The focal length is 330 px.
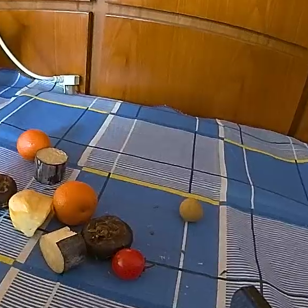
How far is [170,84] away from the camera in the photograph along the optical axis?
563 millimetres

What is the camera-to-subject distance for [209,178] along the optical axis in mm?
400

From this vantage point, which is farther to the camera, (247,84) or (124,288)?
(247,84)

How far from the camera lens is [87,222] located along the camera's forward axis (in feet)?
0.97

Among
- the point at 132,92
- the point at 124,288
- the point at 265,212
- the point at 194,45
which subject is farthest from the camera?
the point at 132,92

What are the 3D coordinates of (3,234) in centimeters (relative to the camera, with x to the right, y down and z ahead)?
(-13.4, 7.1, 26.3)

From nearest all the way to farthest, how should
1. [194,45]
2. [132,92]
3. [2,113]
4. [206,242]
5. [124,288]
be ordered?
[124,288]
[206,242]
[2,113]
[194,45]
[132,92]

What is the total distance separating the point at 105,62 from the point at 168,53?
112mm

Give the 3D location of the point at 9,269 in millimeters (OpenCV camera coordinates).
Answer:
(-115, 93, 233)

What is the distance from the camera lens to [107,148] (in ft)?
1.37

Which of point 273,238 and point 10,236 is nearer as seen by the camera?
point 10,236

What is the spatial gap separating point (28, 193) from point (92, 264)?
3.48 inches

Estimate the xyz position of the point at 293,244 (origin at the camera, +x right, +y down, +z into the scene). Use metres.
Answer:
(0.158, 0.094, 0.330)

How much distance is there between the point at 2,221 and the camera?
277 mm

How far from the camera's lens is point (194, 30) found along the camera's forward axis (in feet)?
1.69

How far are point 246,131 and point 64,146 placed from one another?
0.31m

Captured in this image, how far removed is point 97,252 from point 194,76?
384mm

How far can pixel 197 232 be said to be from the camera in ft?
1.05

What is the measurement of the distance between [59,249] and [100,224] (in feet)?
0.16

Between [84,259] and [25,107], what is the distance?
0.30m

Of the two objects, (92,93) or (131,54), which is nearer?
(131,54)

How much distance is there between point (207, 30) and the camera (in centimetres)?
51.2

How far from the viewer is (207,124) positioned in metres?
0.53
